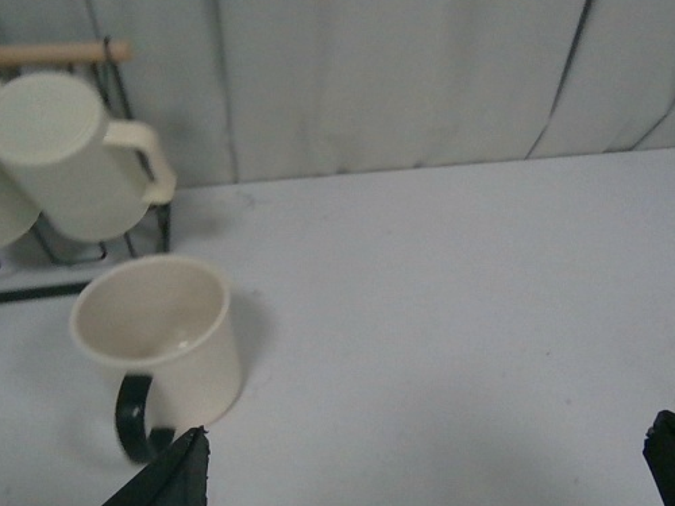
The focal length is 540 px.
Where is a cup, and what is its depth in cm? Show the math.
Position in the image: (150, 320)
Edges: (128, 263), (202, 425)
Size in pixels = √((202 - 128)² + (425 - 263)²) = 178 px
Real size ≈ 11.7 cm
Distance from the camera = focal length · real size / size in pixels = 540 · 11.7 / 178 = 35.5 cm
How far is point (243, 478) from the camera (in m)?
0.340
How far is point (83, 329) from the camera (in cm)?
31.7
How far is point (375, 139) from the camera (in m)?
0.566
